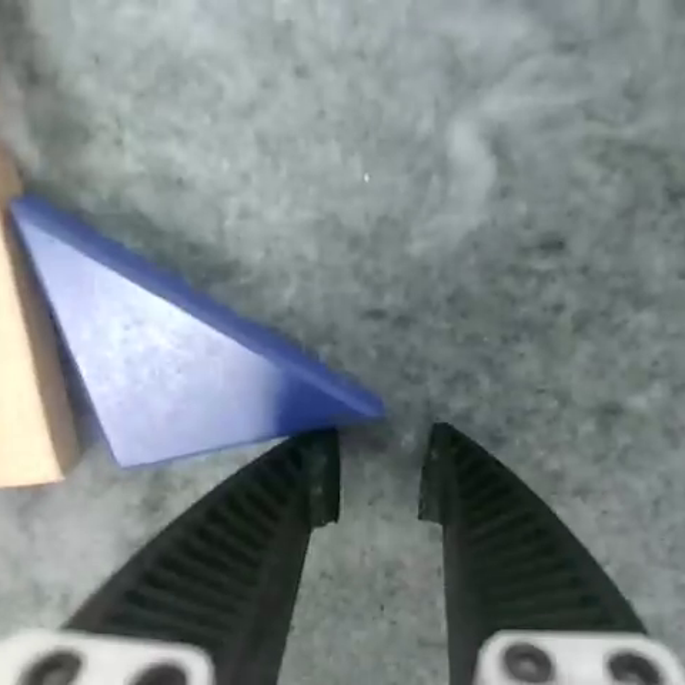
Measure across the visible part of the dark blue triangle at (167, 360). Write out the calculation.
True size ≈ 3.1 cm
Endpoints: (114, 453), (205, 295)
Apparent size = sqrt((205 - 114)^2 + (453 - 295)^2) = 182 px
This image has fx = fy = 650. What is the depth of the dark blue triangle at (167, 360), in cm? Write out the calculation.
Depth = focal length * true size / apparent size = 650 * 3.1 / 182 = 11.1 cm
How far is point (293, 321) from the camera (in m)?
0.115
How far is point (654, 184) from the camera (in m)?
0.109
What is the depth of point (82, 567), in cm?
12.8
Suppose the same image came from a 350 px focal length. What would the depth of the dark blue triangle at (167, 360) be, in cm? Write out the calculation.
Depth = focal length * true size / apparent size = 350 * 3.1 / 182 = 6.0 cm
